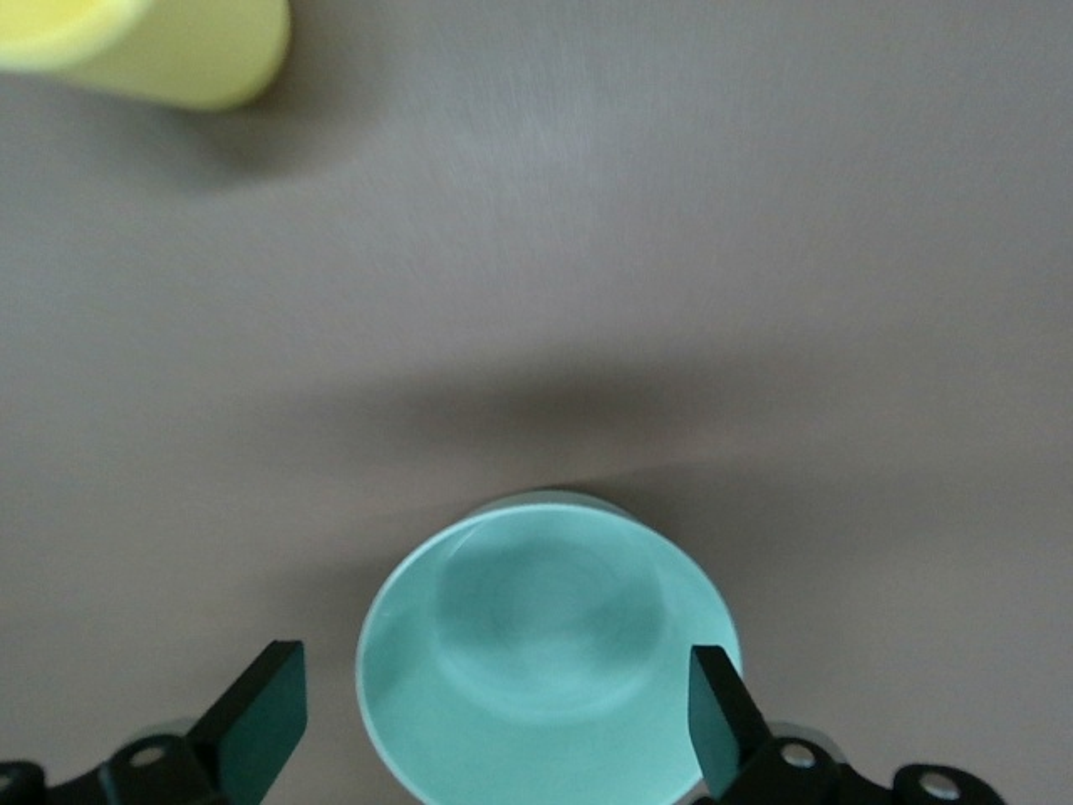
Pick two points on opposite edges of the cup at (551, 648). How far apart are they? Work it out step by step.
True size ≈ 12.2 cm
Endpoints: (359, 648), (738, 648)
Size in pixels = 738 - 359 = 379 px
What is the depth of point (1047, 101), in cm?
20.4
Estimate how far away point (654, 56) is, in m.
0.201
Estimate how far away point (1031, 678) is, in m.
0.258
